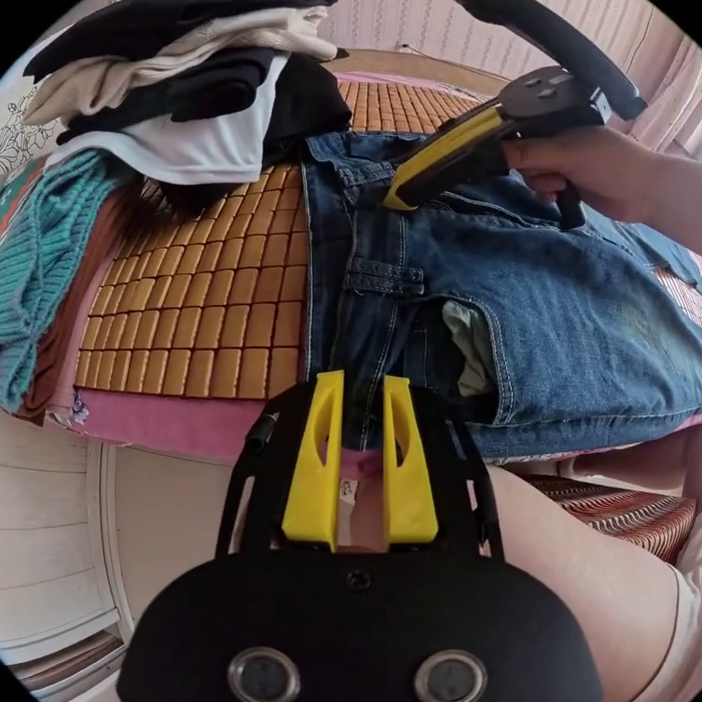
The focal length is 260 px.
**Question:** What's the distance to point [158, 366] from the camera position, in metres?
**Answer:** 0.208 m

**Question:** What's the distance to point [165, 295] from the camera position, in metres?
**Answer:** 0.239 m

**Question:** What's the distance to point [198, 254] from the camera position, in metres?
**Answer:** 0.257 m

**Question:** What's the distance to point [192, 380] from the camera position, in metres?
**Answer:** 0.203 m

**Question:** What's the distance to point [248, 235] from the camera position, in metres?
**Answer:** 0.262 m

